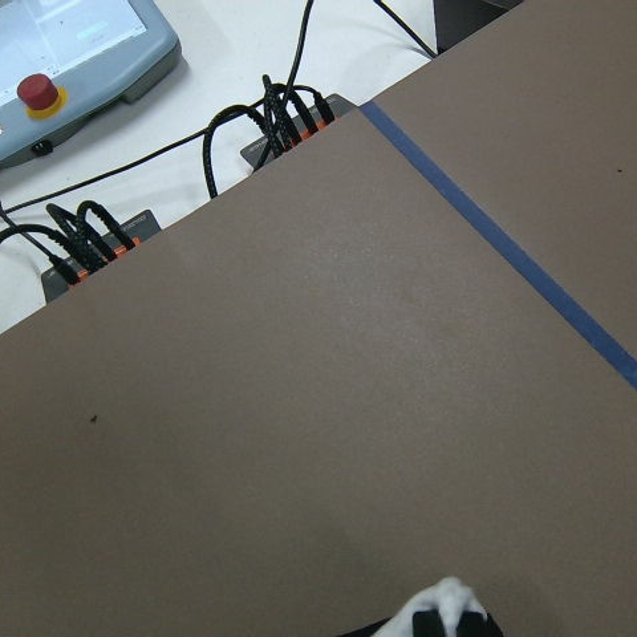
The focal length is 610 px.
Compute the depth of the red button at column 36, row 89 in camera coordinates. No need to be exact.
Approximately 51 cm
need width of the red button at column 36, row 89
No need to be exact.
Approximately 3 cm
